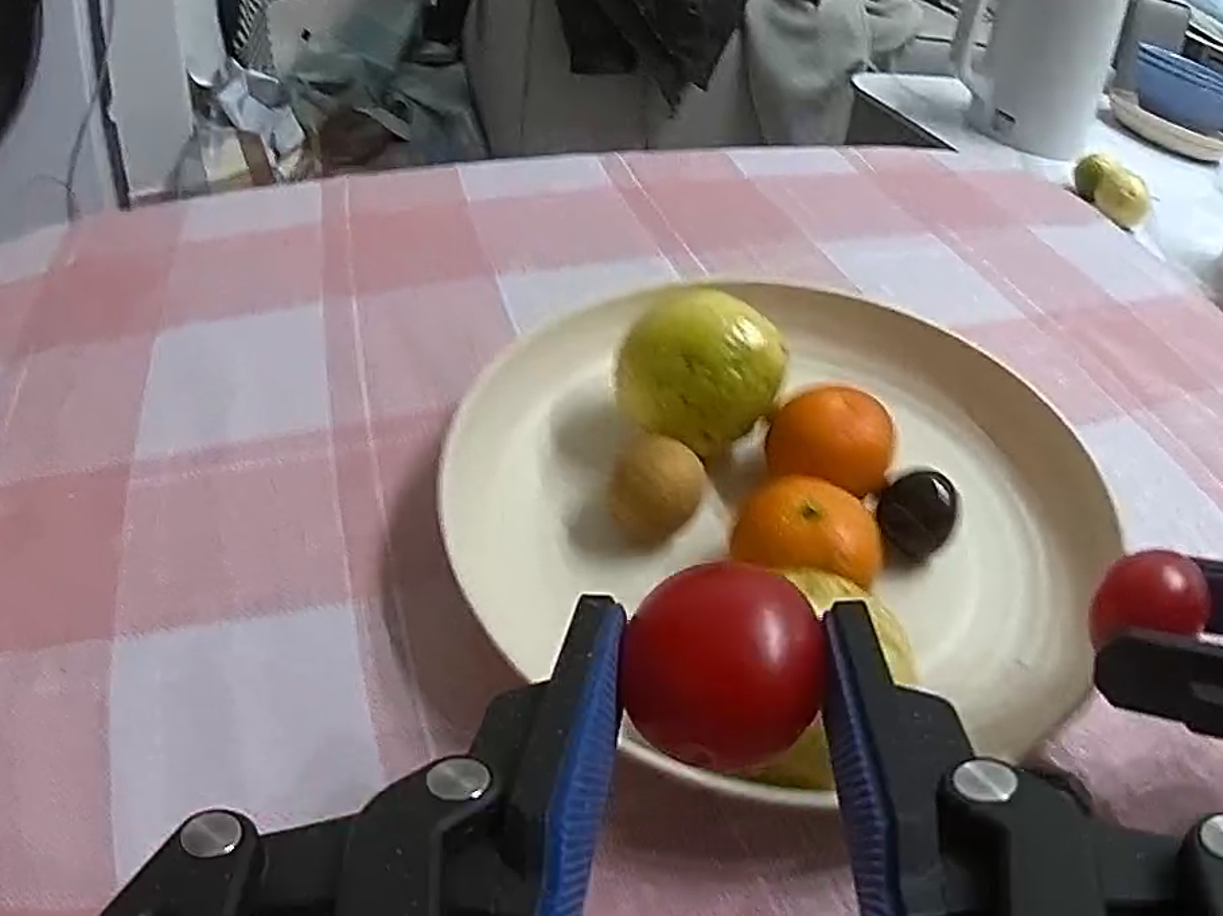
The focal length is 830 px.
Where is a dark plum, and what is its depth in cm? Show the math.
Location: (915, 513)
Edges: (904, 473), (935, 553)
Apparent span = √((935 - 904)² + (553 - 473)²) = 86 px
Physical span ≈ 2.4 cm
Distance from the camera = focal length · physical span / apparent span = 830 · 2.4 / 86 = 23.2 cm
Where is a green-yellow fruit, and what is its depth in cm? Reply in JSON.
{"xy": [700, 367], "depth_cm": 22.1}
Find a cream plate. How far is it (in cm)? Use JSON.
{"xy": [998, 451], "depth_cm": 26.9}
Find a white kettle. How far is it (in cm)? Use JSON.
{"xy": [1046, 43], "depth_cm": 81.1}
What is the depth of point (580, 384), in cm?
25.7
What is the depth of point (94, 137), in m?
0.94
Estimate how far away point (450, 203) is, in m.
0.36
